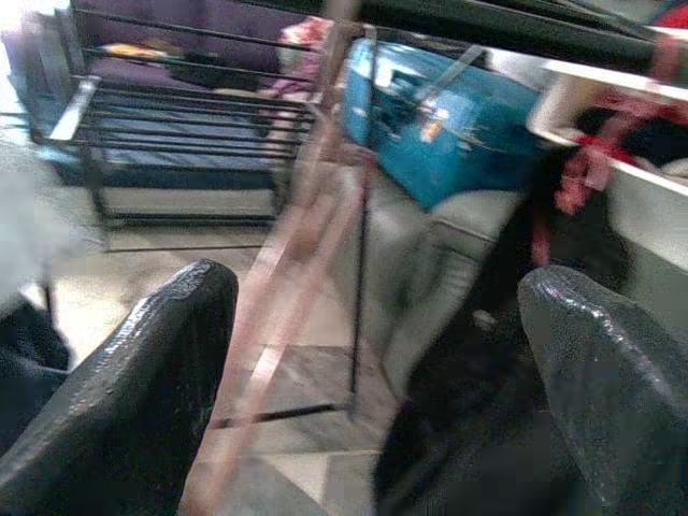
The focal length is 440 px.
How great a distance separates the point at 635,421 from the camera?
2.52 inches

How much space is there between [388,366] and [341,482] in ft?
0.887

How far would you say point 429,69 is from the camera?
3.168ft

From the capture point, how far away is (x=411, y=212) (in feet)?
3.069

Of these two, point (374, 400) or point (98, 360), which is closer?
point (98, 360)

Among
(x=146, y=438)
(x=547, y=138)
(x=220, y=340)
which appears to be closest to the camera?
(x=146, y=438)

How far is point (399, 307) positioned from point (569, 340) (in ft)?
2.849

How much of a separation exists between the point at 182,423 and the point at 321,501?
0.877 metres

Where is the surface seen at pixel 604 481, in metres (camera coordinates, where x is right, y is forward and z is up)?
(0.043, 0.071, -0.038)

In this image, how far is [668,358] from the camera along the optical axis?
0.207 feet

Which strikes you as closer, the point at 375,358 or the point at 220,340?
the point at 220,340

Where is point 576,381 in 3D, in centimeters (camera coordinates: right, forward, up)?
(4.2, 7.8, -2.3)

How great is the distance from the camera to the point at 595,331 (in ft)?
0.238

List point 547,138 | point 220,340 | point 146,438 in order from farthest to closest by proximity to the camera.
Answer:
point 547,138, point 220,340, point 146,438

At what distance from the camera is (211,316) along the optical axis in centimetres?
8.1

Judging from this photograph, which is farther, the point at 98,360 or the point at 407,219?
the point at 407,219

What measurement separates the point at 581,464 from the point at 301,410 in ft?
3.115

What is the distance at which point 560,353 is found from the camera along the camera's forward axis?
8.3 cm

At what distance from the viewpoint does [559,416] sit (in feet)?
0.279

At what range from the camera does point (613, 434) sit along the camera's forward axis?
0.227 feet

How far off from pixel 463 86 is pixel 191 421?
3.012ft

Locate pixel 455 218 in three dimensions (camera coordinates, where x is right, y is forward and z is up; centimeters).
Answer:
(20.4, 80.0, 6.0)
